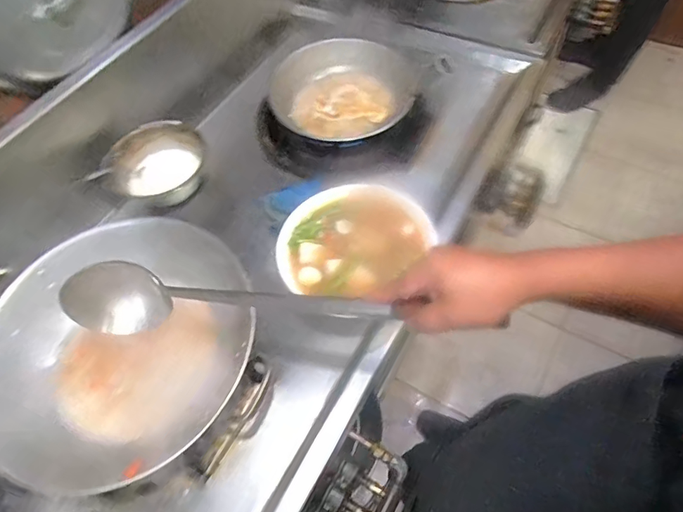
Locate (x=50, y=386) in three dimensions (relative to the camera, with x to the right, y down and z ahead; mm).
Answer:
(-391, 176, 622)

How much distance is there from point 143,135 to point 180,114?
110mm

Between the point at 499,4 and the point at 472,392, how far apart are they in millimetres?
1046

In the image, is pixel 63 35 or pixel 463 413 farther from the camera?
pixel 463 413

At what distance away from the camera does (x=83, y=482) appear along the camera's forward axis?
1.703 ft

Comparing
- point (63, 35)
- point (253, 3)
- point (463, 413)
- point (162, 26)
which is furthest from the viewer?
point (463, 413)

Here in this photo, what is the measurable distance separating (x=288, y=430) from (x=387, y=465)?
14.6cm

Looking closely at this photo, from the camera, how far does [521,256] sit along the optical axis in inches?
15.95

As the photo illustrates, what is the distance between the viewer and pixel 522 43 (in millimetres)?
983

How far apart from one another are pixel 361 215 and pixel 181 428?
0.378 meters

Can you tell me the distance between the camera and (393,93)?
904mm

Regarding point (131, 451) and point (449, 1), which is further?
point (449, 1)

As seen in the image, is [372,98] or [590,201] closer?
[372,98]

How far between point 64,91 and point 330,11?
635mm

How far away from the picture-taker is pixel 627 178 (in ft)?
5.772

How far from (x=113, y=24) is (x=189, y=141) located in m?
0.227

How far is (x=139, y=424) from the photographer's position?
23.40 inches

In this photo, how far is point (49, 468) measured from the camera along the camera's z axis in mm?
531

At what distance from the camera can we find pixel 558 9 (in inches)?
50.18

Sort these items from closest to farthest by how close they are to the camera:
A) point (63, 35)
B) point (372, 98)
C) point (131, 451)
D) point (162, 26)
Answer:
1. point (131, 451)
2. point (63, 35)
3. point (162, 26)
4. point (372, 98)

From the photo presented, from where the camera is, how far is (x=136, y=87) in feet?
2.878

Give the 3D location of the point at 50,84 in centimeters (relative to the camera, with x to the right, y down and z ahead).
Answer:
(-46.6, -27.6, 74.1)

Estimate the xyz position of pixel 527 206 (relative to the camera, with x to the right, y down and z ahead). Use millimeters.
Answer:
(361, -96, 897)
